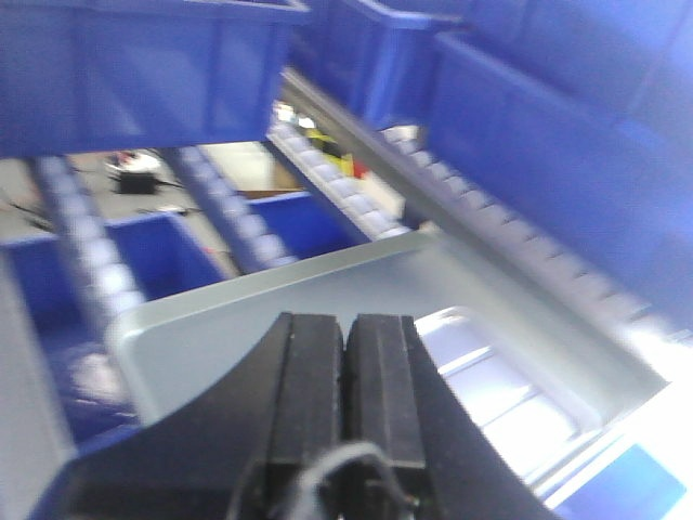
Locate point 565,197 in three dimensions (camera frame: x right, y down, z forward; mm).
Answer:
(267, -45, 618)

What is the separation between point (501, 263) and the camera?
56.7 centimetres

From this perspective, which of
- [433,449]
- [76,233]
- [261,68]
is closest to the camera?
[433,449]

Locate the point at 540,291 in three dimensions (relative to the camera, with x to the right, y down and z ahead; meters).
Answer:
(0.206, 0.055, 0.534)

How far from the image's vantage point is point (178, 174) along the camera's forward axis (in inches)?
25.81

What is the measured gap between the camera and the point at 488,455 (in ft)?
0.240

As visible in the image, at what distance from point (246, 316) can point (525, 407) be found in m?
0.225

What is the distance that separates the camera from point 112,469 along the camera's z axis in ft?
0.198

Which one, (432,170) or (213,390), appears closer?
(213,390)

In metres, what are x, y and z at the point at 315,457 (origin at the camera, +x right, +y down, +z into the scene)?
(-0.002, 0.028, 0.069)

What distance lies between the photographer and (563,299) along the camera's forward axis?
517mm

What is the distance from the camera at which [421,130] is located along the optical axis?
0.791 metres

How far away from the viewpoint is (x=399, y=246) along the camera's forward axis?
0.548 metres

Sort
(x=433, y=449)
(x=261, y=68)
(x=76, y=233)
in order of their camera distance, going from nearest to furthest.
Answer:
(x=433, y=449) < (x=76, y=233) < (x=261, y=68)

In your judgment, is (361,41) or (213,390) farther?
(361,41)

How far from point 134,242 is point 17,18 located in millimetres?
599

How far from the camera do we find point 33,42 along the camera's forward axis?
18.15 inches

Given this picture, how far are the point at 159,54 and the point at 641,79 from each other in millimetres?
479

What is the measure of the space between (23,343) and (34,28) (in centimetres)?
27.1

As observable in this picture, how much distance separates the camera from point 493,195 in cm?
70.3

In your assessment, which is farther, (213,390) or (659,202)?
(659,202)

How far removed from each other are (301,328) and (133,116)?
0.515m

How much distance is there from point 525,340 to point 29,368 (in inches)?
15.18
